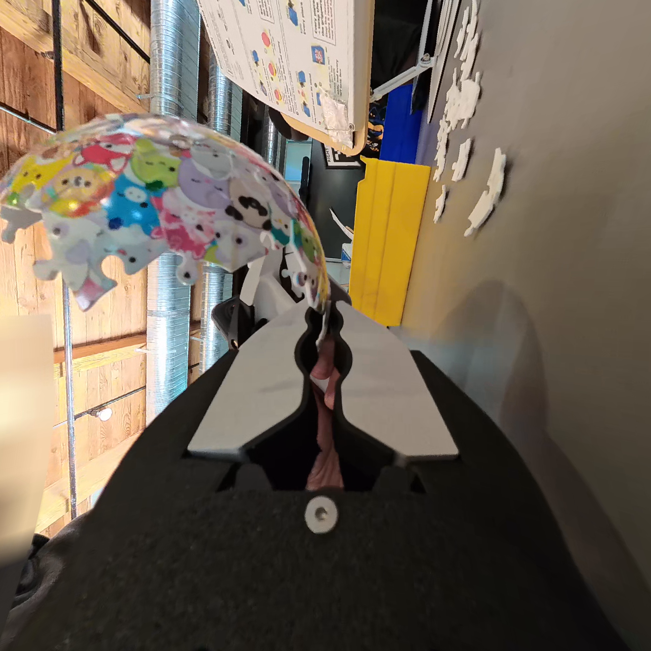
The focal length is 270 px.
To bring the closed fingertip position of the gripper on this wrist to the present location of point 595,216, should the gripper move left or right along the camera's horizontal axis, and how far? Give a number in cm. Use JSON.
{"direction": "right", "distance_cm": 7.5}

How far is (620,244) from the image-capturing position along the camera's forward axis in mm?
66

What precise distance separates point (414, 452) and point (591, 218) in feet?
0.267

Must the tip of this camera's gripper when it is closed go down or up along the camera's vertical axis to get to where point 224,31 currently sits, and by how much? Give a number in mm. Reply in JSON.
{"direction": "up", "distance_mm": 583}

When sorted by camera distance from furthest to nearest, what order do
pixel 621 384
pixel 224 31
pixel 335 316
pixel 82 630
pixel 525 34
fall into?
pixel 224 31, pixel 525 34, pixel 335 316, pixel 621 384, pixel 82 630

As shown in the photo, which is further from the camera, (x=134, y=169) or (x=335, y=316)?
(x=335, y=316)

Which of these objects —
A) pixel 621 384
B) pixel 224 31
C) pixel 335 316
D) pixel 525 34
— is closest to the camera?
pixel 621 384

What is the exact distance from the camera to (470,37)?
248mm

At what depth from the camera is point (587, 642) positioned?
0.037 meters

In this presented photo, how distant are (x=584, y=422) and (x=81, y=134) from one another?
0.157 metres

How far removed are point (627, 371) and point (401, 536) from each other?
0.061 meters

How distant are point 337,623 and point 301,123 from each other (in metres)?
0.720

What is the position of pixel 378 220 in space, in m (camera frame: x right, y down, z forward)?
(0.085, -0.166, 0.433)

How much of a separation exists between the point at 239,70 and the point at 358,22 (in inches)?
14.60

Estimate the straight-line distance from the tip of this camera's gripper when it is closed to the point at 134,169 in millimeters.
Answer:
92

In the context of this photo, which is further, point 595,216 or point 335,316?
point 335,316

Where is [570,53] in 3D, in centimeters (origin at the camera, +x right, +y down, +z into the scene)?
(8.7, -9.7, 9.7)

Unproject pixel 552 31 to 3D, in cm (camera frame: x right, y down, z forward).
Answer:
(9.3, -12.1, 11.2)

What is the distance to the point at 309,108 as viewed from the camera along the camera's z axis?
20.98 inches

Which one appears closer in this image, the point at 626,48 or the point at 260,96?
the point at 626,48

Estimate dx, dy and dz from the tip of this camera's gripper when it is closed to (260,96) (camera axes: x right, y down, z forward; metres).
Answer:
(-0.145, -0.500, 0.467)

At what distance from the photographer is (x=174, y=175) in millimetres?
72

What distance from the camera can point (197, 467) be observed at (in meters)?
0.060

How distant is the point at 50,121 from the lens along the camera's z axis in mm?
2251

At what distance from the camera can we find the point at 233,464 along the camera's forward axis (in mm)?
61

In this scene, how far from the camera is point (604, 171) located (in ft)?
0.245

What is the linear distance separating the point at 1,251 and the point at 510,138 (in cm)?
321.6
